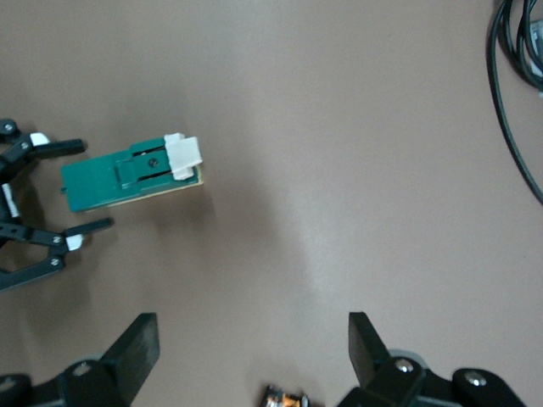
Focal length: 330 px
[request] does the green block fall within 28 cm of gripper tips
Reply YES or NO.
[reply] YES
